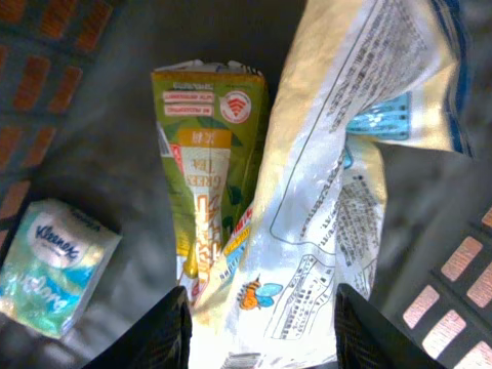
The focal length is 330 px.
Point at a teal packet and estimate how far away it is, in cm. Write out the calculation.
Position in the image: (64, 245)
Edges: (22, 323), (79, 213)
Size in pixels = √((79 - 22)² + (323 - 213)²) = 124 px
Real size ≈ 7.5 cm
Distance = focal length · real size / size in pixels = 330 · 7.5 / 124 = 20.0 cm
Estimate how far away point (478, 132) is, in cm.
19.2
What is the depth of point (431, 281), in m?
0.20
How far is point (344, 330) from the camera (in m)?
0.08
